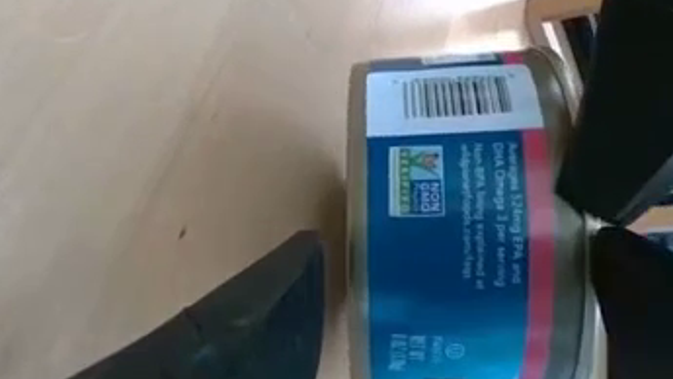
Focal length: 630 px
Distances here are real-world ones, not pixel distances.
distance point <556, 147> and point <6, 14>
87 mm.
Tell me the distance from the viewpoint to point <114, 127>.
108 mm.
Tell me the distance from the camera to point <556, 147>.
104 mm.
